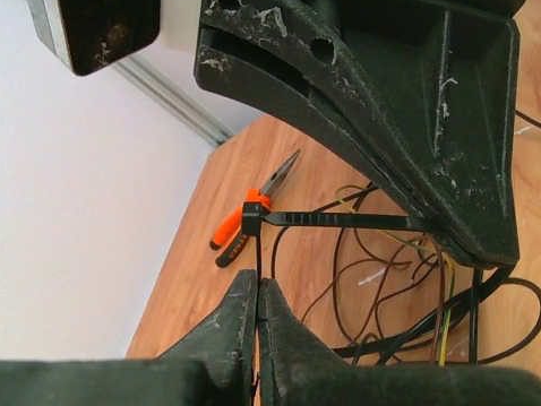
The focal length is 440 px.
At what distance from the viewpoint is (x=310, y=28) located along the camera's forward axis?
13.1 centimetres

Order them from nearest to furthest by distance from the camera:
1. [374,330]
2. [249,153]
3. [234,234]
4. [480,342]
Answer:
[480,342] → [374,330] → [234,234] → [249,153]

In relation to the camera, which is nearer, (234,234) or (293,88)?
(293,88)

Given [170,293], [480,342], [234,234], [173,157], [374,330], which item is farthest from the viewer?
[173,157]

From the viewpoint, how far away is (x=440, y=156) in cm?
13.4

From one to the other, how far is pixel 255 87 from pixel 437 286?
0.624 ft

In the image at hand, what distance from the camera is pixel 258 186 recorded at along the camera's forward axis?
0.579m

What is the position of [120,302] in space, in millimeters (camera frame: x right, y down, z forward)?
(-217, 144, 627)

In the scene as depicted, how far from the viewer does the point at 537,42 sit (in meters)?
0.344

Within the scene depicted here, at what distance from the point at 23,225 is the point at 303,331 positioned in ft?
1.934

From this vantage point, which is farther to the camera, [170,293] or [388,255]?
[170,293]

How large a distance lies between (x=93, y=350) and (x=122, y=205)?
0.225 metres

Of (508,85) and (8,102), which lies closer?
(508,85)

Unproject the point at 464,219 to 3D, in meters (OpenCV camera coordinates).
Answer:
(0.055, 0.005, 0.127)

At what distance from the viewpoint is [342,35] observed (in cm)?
14.5

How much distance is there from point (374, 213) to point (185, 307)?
279 millimetres

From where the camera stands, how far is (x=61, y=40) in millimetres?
148

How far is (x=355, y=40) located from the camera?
14.7 centimetres

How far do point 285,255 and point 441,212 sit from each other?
311 millimetres

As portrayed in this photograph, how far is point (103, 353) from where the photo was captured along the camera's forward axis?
0.584 m

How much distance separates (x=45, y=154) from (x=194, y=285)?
30.2 centimetres

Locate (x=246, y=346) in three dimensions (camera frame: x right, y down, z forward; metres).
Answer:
(-0.005, 0.028, 0.085)

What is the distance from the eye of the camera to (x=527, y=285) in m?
0.237
